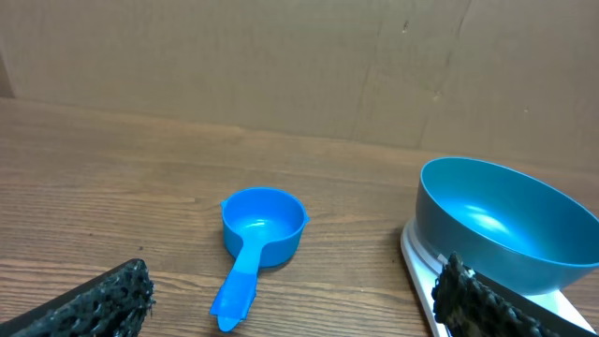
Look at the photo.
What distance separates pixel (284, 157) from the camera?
Approximately 20.8in
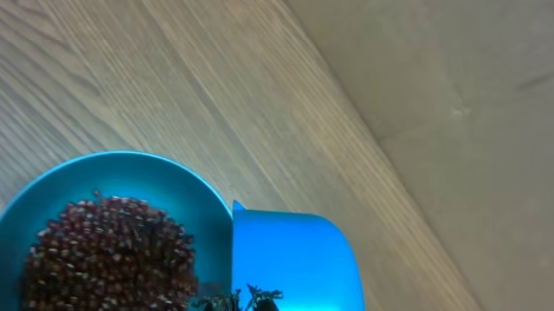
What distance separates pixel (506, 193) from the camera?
Approximately 16.4in
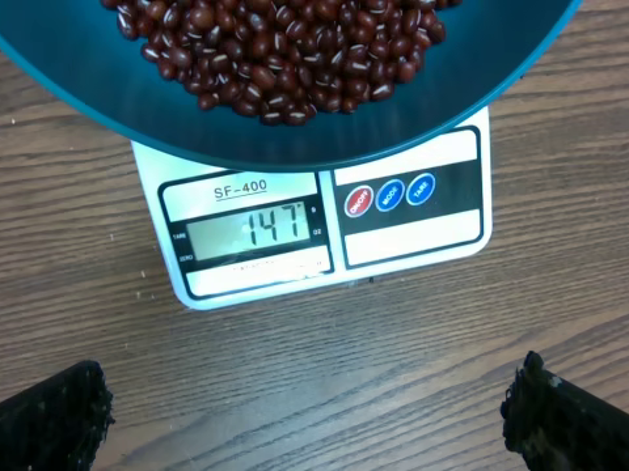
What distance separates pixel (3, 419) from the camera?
Approximately 2.6in
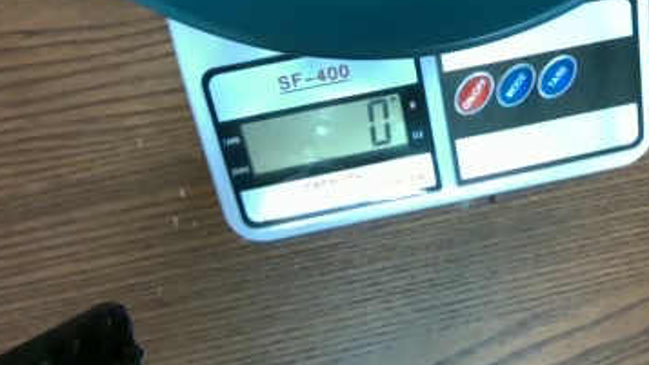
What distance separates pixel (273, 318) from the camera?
Approximately 9.3in
